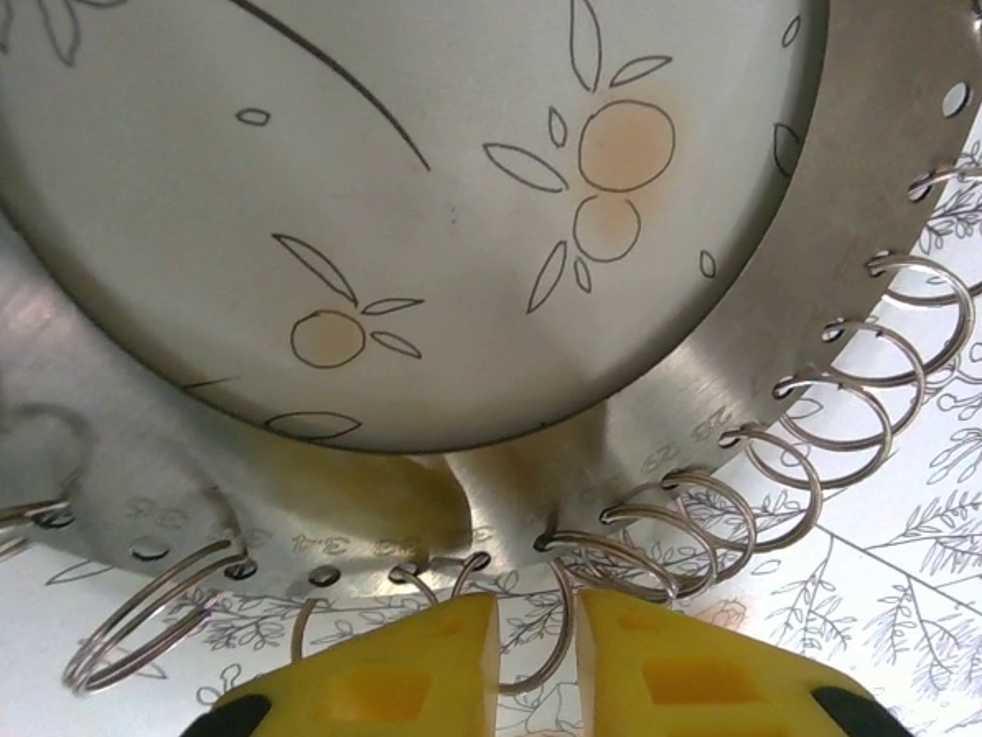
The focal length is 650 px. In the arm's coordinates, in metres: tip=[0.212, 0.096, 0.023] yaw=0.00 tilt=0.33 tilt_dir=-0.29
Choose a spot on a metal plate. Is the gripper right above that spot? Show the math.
Metal plate: pixel (313, 505)
Going straight down, the gripper lands at: (512, 556)
Offset right in the image ≈ -0.028 m
Offset up in the image ≈ 0.019 m
Image right, in the arm's axes = (cos(yaw), sin(yaw)) = (cos(0.00), sin(0.00)) = (1.000, 0.000)
Image up, in the arm's axes = (-sin(yaw), cos(yaw)) = (0.000, 1.000)
Move = offset right * image right + offset up * image up = -0.028 * (1.000, 0.000) + 0.019 * (0.000, 1.000) = (-0.028, 0.019) m
New position = tip + move = (0.212, 0.096) + (-0.028, 0.019) = (0.184, 0.115) m
Length of the move = sqrt((-0.028)^2 + 0.019^2) = 0.034 m
Lined up (within 0.02 m)? 0.034 >= 0.02, so no
